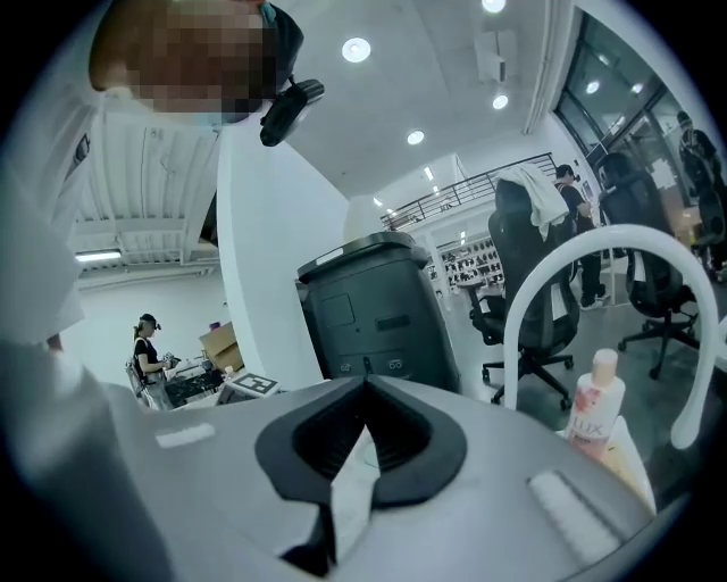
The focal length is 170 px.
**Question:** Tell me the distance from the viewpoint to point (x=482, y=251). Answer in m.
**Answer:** 4.58 metres.

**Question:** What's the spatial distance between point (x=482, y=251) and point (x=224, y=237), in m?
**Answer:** 5.88 metres.

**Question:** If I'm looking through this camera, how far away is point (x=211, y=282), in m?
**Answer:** 3.13 metres.

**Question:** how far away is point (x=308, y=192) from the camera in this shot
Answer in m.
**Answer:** 2.26 metres.

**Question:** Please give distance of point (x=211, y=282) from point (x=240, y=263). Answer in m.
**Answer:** 3.94 metres.

